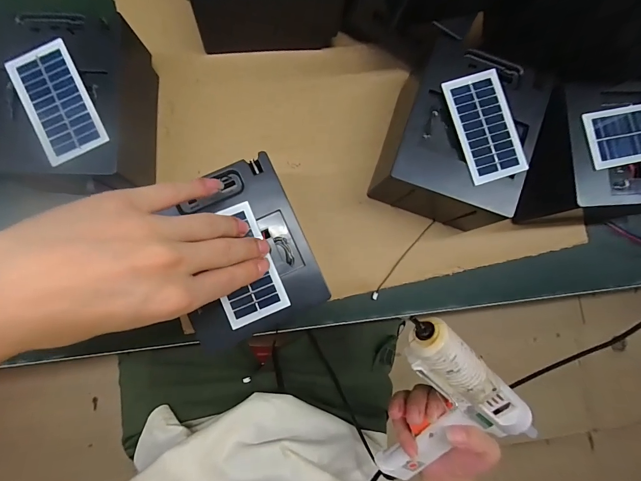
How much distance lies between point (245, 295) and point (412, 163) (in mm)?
184

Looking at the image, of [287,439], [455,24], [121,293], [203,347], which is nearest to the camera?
[121,293]

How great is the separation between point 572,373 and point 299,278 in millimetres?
1341

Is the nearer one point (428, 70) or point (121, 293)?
point (121, 293)

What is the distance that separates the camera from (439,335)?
28.0 cm

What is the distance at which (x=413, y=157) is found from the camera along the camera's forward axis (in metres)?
0.30

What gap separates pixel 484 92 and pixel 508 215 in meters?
0.11

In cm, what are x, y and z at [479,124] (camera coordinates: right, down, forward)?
(13.9, -10.1, 30.7)

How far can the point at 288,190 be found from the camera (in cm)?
35.3

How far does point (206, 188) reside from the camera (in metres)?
0.23

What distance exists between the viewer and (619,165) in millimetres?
320

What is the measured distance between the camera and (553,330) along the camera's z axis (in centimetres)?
120.4

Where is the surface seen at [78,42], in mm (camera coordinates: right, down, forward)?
(-204, -165, 273)

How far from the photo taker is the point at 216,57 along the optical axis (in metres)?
0.36

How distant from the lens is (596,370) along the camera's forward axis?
132.9 centimetres

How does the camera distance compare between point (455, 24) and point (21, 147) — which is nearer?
point (21, 147)

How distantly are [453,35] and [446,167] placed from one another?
0.390 feet

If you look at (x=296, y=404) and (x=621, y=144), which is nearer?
(x=621, y=144)

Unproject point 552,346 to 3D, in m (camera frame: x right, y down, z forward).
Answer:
(0.793, 0.369, 1.180)

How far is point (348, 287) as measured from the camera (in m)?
0.36

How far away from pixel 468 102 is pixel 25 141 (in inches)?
14.70

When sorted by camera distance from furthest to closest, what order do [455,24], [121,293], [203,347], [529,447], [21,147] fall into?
[529,447] > [203,347] > [455,24] > [21,147] > [121,293]

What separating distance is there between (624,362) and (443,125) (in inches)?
57.11
